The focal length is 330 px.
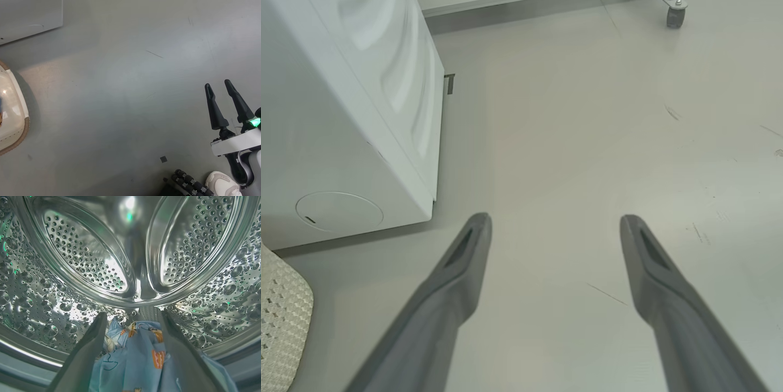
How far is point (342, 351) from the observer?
0.463 m

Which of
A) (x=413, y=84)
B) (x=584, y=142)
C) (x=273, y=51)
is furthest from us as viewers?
(x=584, y=142)

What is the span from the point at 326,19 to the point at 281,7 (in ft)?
0.217

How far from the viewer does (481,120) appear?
712 millimetres

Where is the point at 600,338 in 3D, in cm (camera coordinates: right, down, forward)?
(10.1, 18.6, 42.6)

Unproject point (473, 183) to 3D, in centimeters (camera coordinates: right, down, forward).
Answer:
(-9.2, -2.3, 60.9)

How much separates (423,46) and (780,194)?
69.7 cm

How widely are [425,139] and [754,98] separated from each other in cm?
66.0

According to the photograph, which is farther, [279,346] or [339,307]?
[339,307]

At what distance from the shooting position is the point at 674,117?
25.33 inches

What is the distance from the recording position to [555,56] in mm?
821

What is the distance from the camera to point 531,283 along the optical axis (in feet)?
1.585

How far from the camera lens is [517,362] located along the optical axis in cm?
42.5

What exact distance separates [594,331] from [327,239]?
0.433 meters

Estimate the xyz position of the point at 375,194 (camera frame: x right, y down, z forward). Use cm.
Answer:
(-20.6, -0.2, 46.6)

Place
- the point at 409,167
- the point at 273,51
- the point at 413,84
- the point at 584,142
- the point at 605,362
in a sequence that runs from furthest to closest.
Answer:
the point at 584,142, the point at 413,84, the point at 409,167, the point at 605,362, the point at 273,51

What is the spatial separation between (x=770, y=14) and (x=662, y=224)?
0.763 meters

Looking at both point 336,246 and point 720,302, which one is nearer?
point 720,302

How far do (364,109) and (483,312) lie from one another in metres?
0.304

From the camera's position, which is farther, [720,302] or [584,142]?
[584,142]

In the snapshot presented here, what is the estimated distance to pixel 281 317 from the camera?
1.395ft

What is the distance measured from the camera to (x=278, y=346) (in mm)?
413

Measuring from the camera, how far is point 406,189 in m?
0.471
